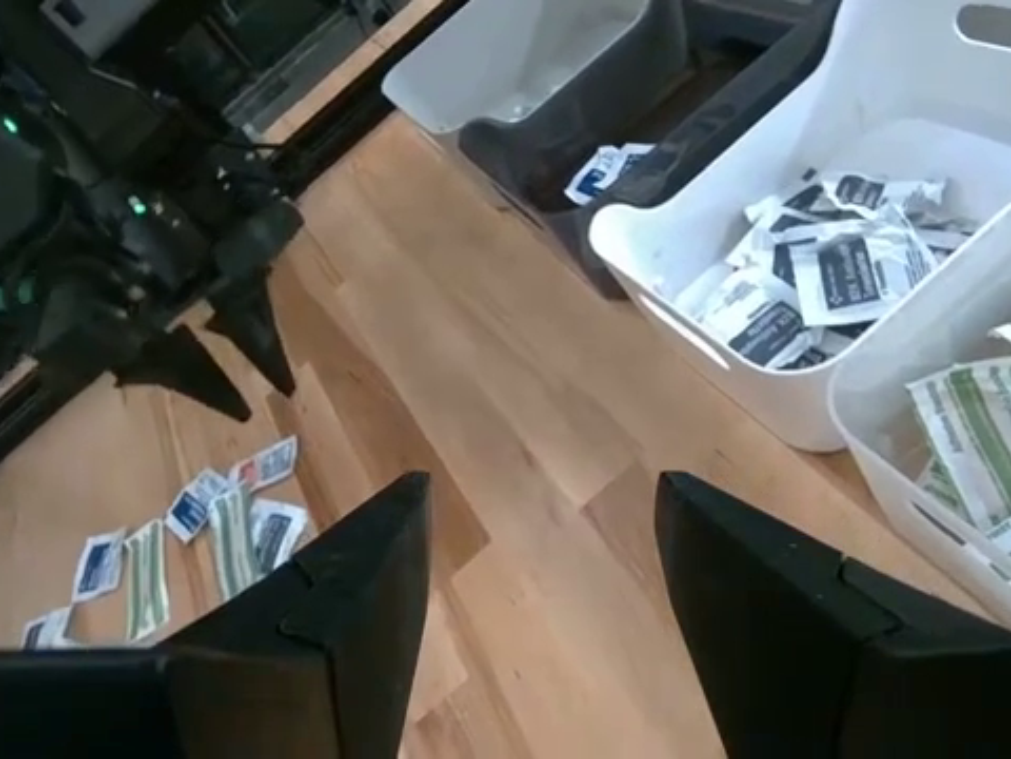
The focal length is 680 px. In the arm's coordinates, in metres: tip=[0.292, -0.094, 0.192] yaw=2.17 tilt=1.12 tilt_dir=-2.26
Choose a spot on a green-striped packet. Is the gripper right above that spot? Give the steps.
Green-striped packet: pixel (969, 399)
Spot straight below the gripper: (800, 735)
Offset right in the picture ≈ 0.090 m
Offset up in the picture ≈ 0.090 m
Picture right, in the arm's axes = (cos(yaw), sin(yaw)) = (cos(2.17), sin(2.17)) = (-0.564, 0.826)
Picture up, in the arm's axes = (-sin(yaw), cos(yaw)) = (-0.826, -0.564)
Move = offset right × picture right + offset up × picture up = 0.090 × (-0.564, 0.826) + 0.090 × (-0.826, -0.564) = (-0.125, 0.024) m
Goal = tip + move = (0.292, -0.094) + (-0.125, 0.024) = (0.167, -0.070) m
Length of the move = √((-0.125)² + 0.024²) = 0.127 m
Lined up (within 0.02 m)? 0.127 ≥ 0.02, so no
